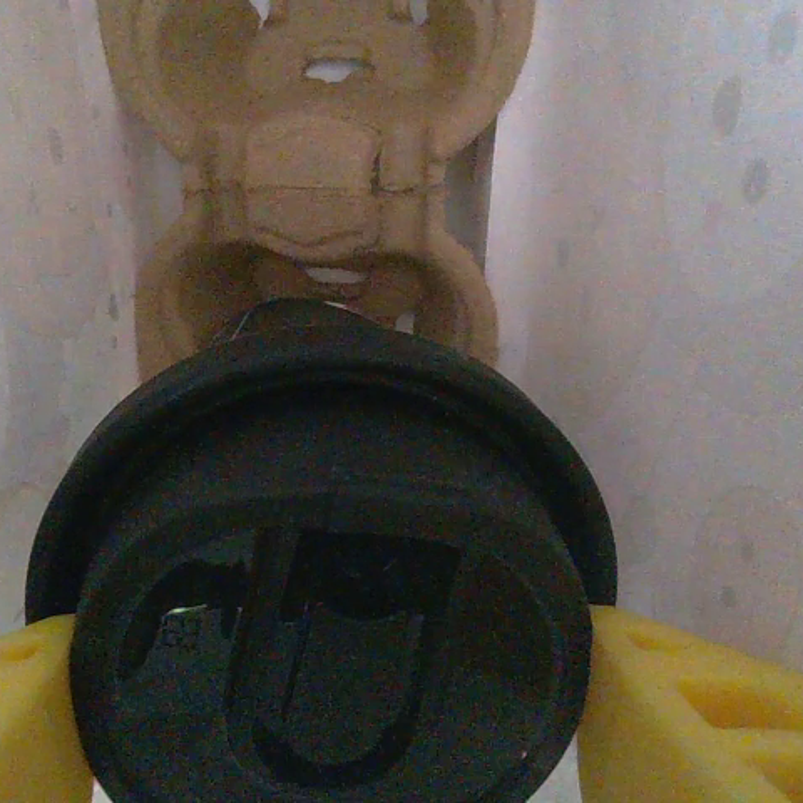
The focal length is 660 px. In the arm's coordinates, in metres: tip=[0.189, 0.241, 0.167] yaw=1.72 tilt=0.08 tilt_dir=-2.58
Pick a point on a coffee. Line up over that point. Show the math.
Coffee: at (332, 619)
Going straight down, the gripper lands at: (332, 649)
Offset right in the image ≈ 0.000 m
Offset up in the image ≈ 0.014 m
Image right, in the arm's axes = (cos(yaw), sin(yaw)) = (cos(1.72), sin(1.72)) = (-0.149, 0.989)
Image up, in the arm's axes = (-sin(yaw), cos(yaw)) = (-0.989, -0.149)
Move = offset right × image right + offset up × image up = 0.000 × (-0.149, 0.989) + 0.014 × (-0.989, -0.149) = (-0.014, -0.002) m
Target = tip + move = (0.189, 0.241) + (-0.014, -0.002) = (0.175, 0.239) m
Distance to move = √((-0.014)² + (-0.002)²) = 0.014 m
Lined up before moving (within 0.02 m)? 0.014 < 0.02, so yes
